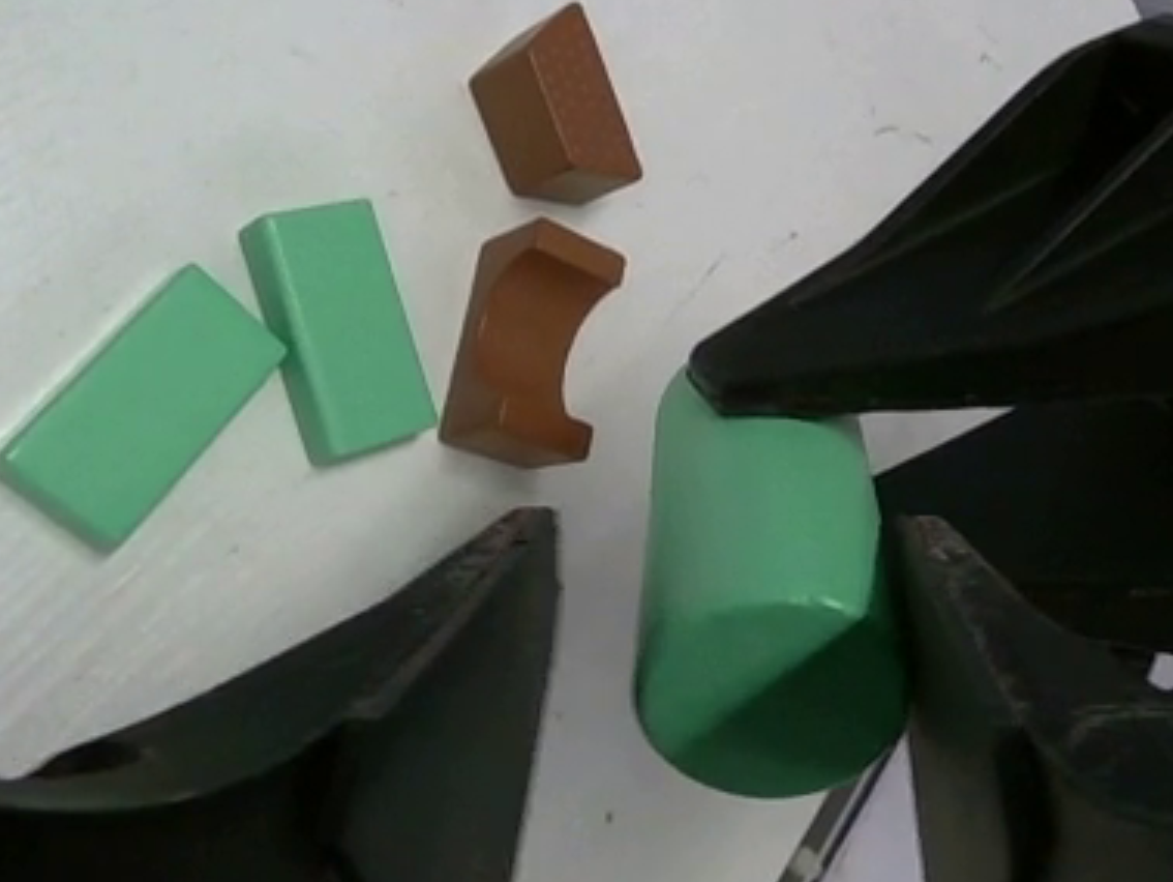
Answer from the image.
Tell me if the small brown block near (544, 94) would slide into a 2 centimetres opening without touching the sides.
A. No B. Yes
A

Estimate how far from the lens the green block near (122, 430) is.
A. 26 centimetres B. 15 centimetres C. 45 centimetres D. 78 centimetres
A

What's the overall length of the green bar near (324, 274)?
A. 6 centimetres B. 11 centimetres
A

